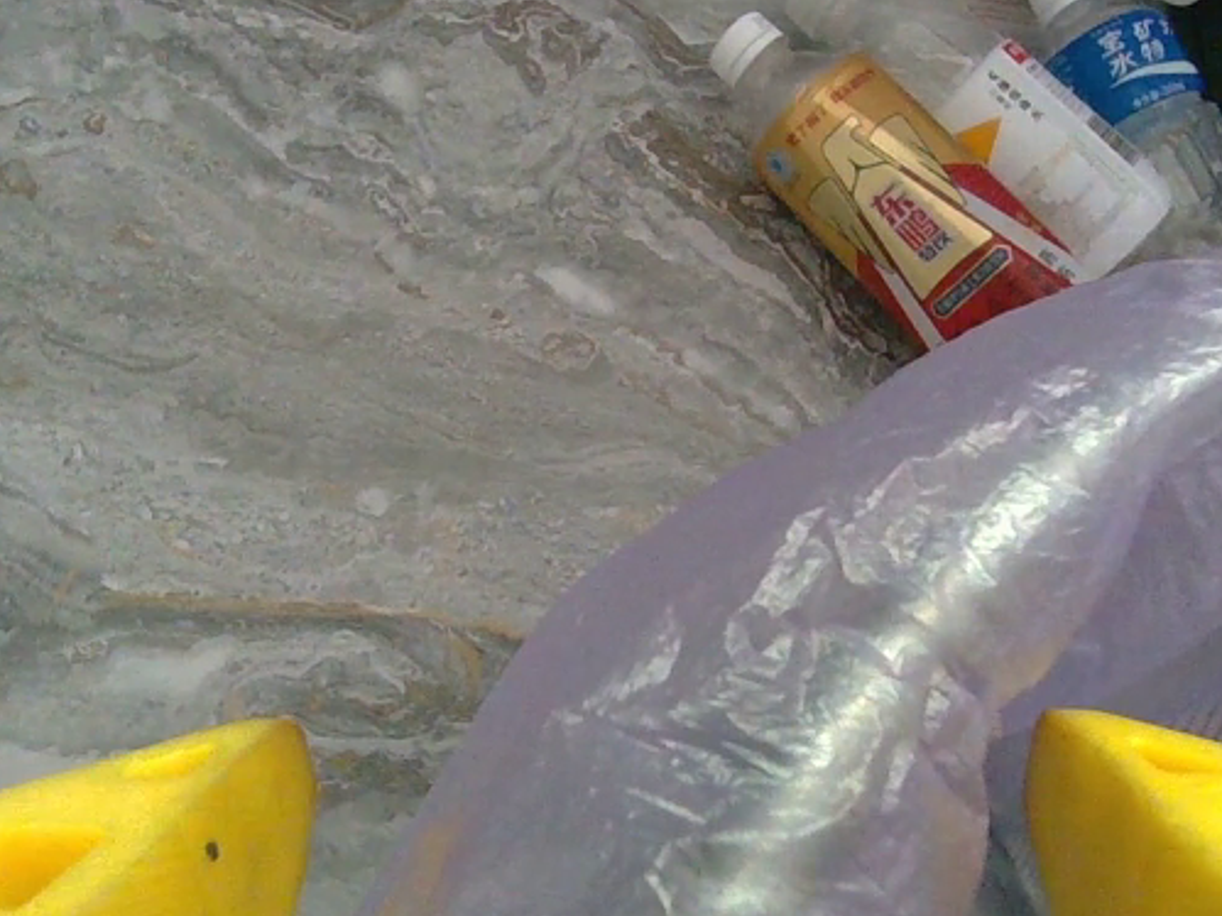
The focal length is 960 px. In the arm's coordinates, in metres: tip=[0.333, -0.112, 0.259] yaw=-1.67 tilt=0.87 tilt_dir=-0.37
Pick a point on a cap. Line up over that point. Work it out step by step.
Cap: pixel (745, 40)
Going straight down, the gripper lands at: (435, 784)
Gap right in the picture ~ 0.097 m
Gap up in the picture ~ 0.285 m
Picture right, in the arm's axes = (cos(yaw), sin(yaw)) = (cos(-1.67), sin(-1.67)) = (-0.099, -0.995)
Picture up, in the arm's axes = (-sin(yaw), cos(yaw)) = (0.995, -0.099)
Move = gap right * picture right + gap up * picture up = 0.097 * (-0.099, -0.995) + 0.285 * (0.995, -0.099) = (0.274, -0.125) m
Target = tip + move = (0.333, -0.112) + (0.274, -0.125) = (0.607, -0.237) m
Length of the move = sqrt(0.274**2 + (-0.125)**2) = 0.301 m
Lined up before the move (within 0.02 m)? 0.301 >= 0.02, so no
